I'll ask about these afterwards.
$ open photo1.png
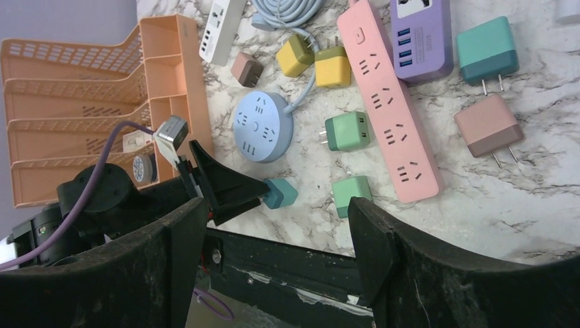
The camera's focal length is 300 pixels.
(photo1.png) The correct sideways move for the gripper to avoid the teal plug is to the left.
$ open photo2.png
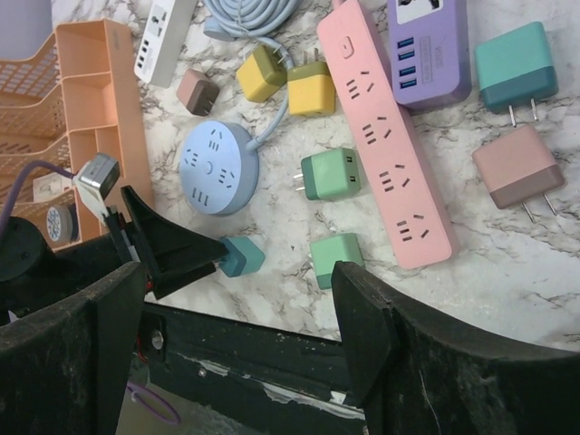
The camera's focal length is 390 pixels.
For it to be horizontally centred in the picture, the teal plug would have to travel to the left.
